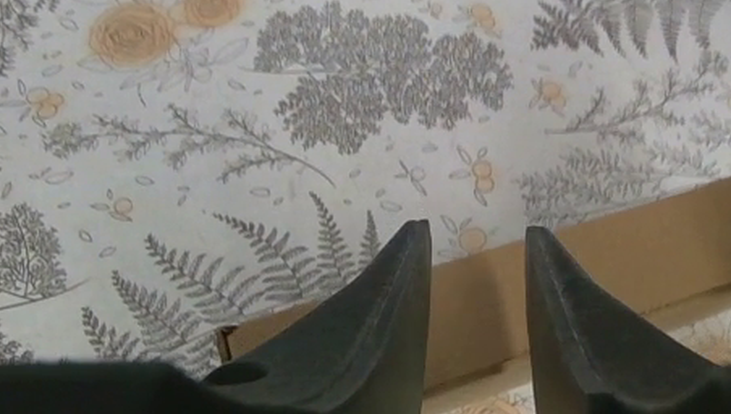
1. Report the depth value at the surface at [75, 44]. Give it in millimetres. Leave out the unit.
364
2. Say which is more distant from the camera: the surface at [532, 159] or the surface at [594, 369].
surface at [532, 159]
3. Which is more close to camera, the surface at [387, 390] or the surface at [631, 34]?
surface at [387, 390]
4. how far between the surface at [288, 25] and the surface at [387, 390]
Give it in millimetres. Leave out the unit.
308
